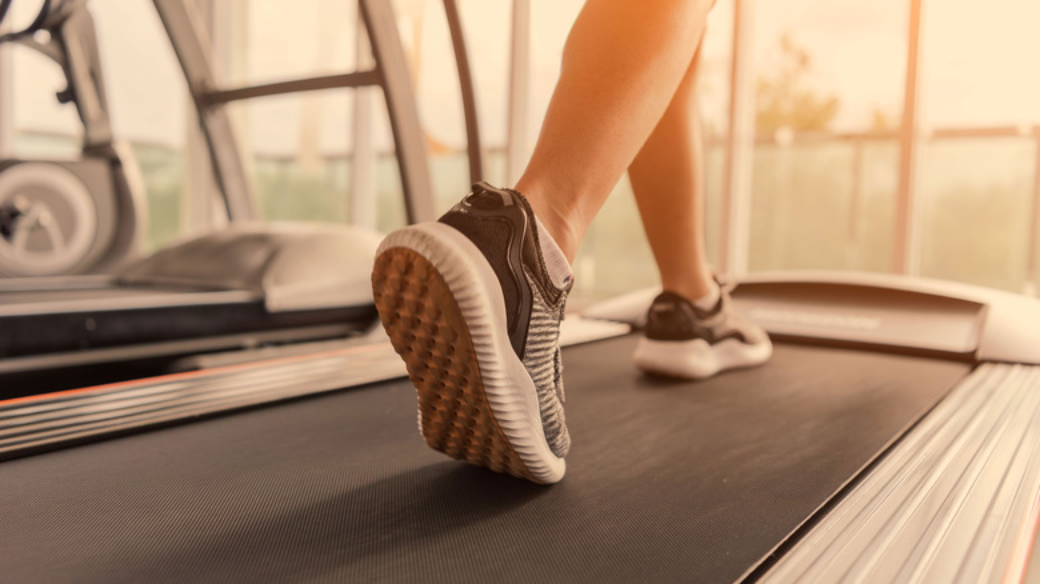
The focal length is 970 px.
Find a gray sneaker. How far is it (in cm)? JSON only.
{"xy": [479, 332], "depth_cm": 77.5}
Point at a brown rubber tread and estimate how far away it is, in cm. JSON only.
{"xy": [439, 363], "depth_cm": 80.8}
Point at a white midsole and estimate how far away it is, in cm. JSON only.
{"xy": [486, 340], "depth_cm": 77.8}
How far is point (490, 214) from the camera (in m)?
0.821
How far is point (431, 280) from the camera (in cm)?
77.3
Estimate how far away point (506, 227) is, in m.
0.815
